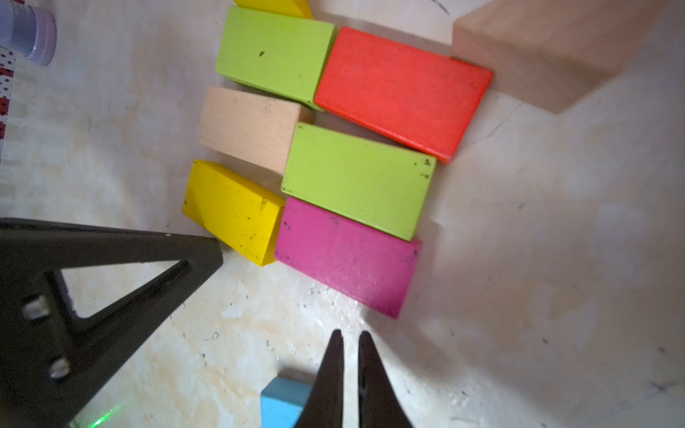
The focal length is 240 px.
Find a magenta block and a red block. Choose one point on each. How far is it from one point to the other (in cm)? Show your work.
Magenta block: pixel (353, 257), depth ~ 9.9 cm
Red block: pixel (405, 91), depth ~ 8.8 cm
Offset in the image plane ~ 6.1 cm
Depth offset = 9.9 - 8.8 = 1.1 cm
Total distance = sqrt(offset in the image plane**2 + depth offset**2) = sqrt(6.1**2 + 1.1**2) = 6.2 cm
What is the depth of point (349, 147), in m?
0.097
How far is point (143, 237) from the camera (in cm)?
10.2
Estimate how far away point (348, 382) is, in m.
0.116
